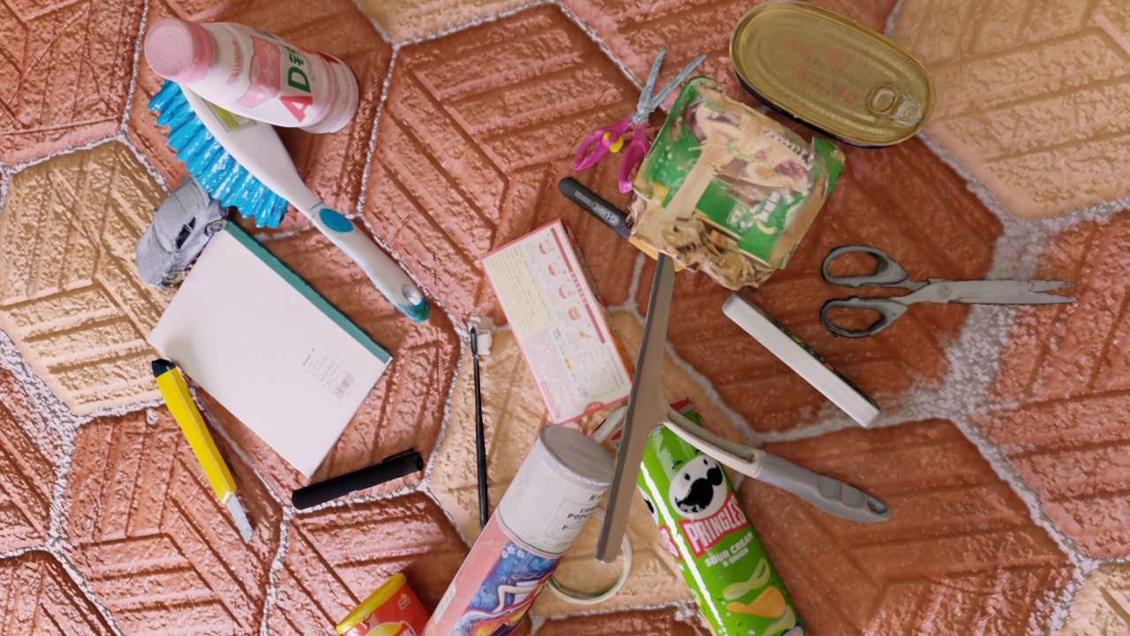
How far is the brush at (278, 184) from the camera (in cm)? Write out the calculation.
Opposite edges: (156, 120), (418, 289)
Physical size across the view ~ 26.2 cm
Apparent size = sqrt((418 - 156)**2 + (289 - 120)**2) = 312 px
Focal length ~ 810 px
Depth = focal length * physical size / apparent size = 810 * 26.2 / 312 = 68.0 cm
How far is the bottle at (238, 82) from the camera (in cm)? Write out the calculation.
Opposite edges: (146, 35), (355, 110)
Physical size across the view ~ 16.9 cm
Apparent size = sqrt((355 - 146)**2 + (110 - 35)**2) = 222 px
Depth = focal length * physical size / apparent size = 810 * 16.9 / 222 = 61.7 cm
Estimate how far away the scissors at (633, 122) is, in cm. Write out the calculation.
Opposite edges: (700, 54), (622, 193)
Physical size across the view ~ 12.0 cm
Apparent size = sqrt((700 - 622)**2 + (193 - 54)**2) = 159 px
Depth = focal length * physical size / apparent size = 810 * 12.0 / 159 = 61.1 cm
